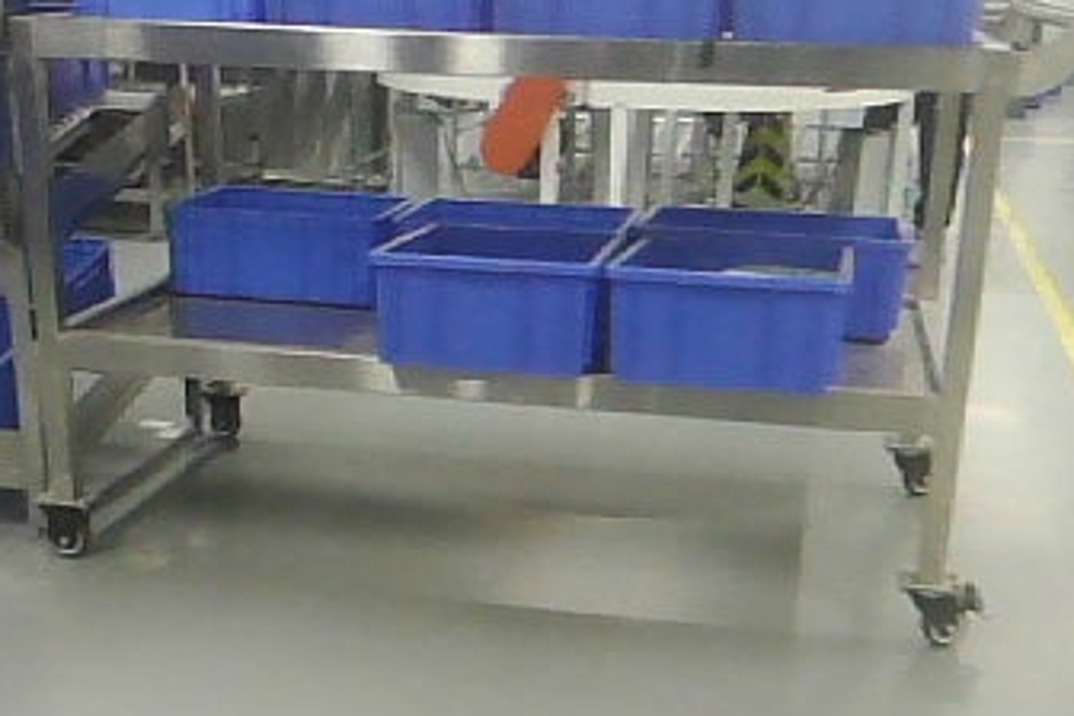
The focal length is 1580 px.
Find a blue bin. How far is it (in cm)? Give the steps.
Location: (241, 241)
Opposite edges: (282, 299), (288, 190)
Apparent size = sqrt((288 - 282)**2 + (299 - 190)**2) = 109 px
True size ~ 18.7 cm
Distance from the camera = focal length * true size / apparent size = 1580 * 18.7 / 109 = 271.1 cm
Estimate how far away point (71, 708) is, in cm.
217.9
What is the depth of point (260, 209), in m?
2.768
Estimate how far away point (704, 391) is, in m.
2.275
